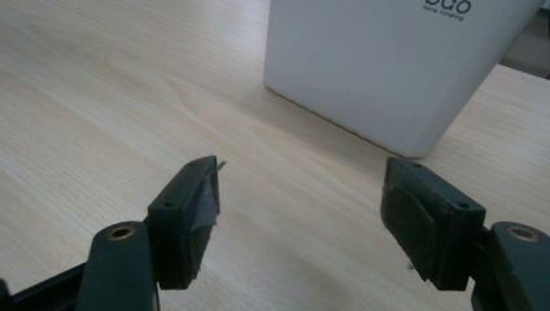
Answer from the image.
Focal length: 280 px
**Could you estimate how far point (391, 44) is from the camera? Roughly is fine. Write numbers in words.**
Sixteen centimetres.

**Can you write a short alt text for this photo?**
A black gripper is open in front of a white container on a light wood-grain surface.

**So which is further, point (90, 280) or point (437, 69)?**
Point (437, 69).

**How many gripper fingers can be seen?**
Two

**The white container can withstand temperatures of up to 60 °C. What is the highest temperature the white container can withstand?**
60 °C

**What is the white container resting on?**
A light wood-grain surface

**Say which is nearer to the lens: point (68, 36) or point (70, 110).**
Point (70, 110).

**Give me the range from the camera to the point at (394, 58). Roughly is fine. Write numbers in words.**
Sixteen centimetres.

